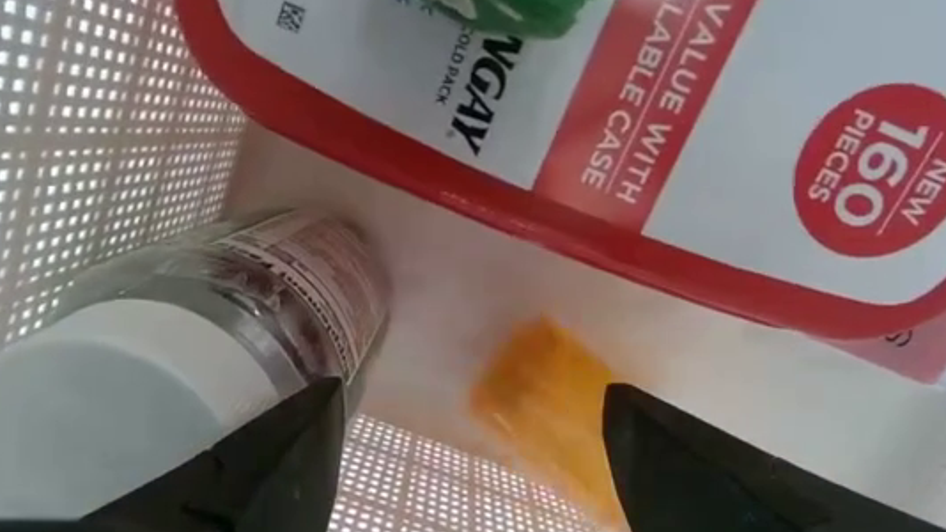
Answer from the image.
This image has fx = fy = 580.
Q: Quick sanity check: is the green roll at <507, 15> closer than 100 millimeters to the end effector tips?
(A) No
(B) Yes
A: (B)
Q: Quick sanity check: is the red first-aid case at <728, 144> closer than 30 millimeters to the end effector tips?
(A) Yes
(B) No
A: (B)
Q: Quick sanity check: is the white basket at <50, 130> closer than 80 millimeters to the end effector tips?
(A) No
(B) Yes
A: (A)
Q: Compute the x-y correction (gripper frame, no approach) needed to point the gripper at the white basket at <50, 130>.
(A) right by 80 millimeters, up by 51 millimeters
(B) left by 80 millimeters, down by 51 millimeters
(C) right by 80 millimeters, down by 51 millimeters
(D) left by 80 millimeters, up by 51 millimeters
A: (D)
